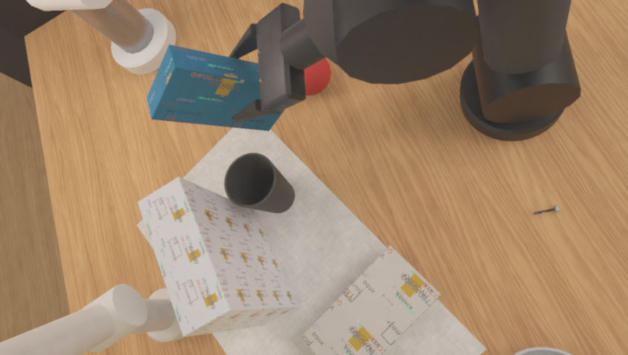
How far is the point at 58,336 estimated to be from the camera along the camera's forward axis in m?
0.441

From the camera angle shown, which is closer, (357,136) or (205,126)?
(357,136)

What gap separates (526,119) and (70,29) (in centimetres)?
90.2

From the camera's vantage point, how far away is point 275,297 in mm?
577

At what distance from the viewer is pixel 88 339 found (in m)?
0.478

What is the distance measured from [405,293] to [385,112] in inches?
10.74

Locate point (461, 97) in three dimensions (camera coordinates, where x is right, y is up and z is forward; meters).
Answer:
(0.205, 0.111, 0.610)

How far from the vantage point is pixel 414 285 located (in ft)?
1.824

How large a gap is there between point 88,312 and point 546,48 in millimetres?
570

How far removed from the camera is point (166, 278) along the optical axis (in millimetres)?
475

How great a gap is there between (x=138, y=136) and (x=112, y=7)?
0.721 ft

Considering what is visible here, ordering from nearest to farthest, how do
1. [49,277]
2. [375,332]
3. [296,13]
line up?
[296,13]
[375,332]
[49,277]

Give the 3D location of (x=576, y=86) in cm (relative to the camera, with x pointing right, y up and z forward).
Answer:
(28.5, 9.9, 47.6)

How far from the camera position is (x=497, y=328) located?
55.2 centimetres

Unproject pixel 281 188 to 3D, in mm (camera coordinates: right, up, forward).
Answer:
(-45, -16, 602)

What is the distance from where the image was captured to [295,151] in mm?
698

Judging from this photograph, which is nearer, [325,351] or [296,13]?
[296,13]

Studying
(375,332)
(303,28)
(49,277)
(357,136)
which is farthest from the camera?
(49,277)

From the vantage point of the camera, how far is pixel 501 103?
1.660ft

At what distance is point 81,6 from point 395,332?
64.3 cm

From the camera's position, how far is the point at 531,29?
0.398 metres

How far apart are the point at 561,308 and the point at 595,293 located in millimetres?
43

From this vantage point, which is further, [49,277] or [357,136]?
[49,277]
